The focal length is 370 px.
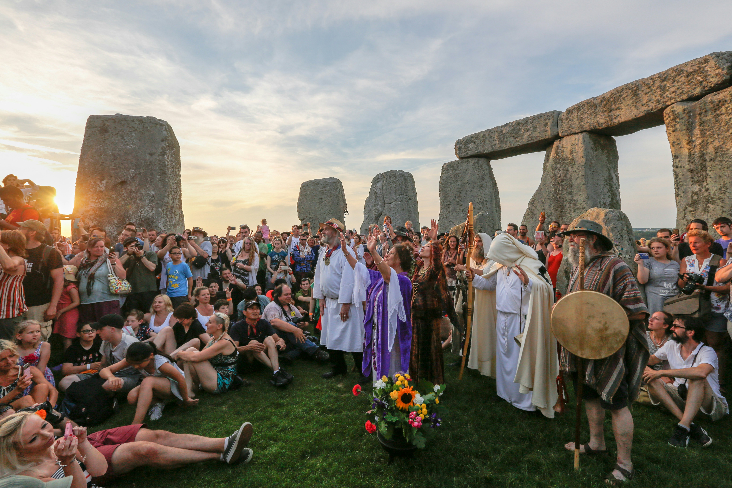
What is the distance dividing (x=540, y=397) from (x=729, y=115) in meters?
5.57

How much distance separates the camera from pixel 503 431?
362 cm

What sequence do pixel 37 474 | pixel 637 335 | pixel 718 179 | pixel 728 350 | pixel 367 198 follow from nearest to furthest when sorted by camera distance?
pixel 37 474
pixel 637 335
pixel 728 350
pixel 718 179
pixel 367 198

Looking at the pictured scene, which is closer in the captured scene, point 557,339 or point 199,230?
point 557,339

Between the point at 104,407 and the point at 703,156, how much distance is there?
9.24 meters

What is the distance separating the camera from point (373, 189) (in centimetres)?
1528

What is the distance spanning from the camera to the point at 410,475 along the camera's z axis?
3.00 meters

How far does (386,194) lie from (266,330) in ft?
33.1

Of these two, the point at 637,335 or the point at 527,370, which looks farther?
the point at 527,370

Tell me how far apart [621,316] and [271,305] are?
4979 mm

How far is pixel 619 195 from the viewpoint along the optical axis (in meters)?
8.50

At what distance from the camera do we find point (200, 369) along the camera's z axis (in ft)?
15.6

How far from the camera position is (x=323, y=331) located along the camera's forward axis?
546cm

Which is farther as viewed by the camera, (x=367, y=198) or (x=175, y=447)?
(x=367, y=198)

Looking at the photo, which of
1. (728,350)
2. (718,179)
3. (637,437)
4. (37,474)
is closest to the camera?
(37,474)

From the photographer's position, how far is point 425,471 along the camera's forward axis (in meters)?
3.02

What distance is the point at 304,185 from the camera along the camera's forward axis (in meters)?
16.2

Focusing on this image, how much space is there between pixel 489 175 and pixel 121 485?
1002cm

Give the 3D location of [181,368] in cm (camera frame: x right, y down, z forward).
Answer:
(-238, 161, 481)

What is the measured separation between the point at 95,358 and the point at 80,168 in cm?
566

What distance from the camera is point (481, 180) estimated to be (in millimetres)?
10422

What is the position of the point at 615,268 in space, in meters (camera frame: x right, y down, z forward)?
(1.95, 0.19, 2.90)

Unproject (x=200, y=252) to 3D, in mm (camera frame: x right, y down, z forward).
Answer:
(-3272, 160, 7336)
